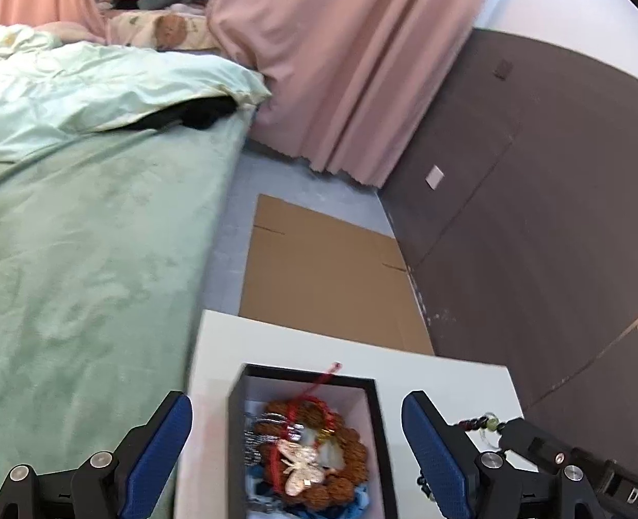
**Distance, the black jewelry box near 384,468 to the gold butterfly brooch near 300,469?
(A) 2.3 inches
(B) 1.6 inches
(C) 3.3 inches
(D) 4.8 inches**
A

**Distance, the green bed near 33,285 to point 54,211?
(A) 4.7 inches
(B) 10.3 inches
(C) 3.2 inches
(D) 7.0 inches**
A

**Distance, point 500,439 to the white table near 441,378?
(A) 8.7 inches
(B) 39.3 inches
(C) 18.5 inches**
A

**Distance, point 235,486 to point 47,297?
(A) 4.5 inches
(B) 9.2 inches
(C) 1.1 inches
(D) 2.2 inches**
B

**Distance, point 125,277 to point 64,298?
(A) 2.6 inches
(B) 4.4 inches**
A

**From the camera, how far is the black jewelry box near 384,468?
(A) 4.1 inches
(B) 7.2 inches**
B

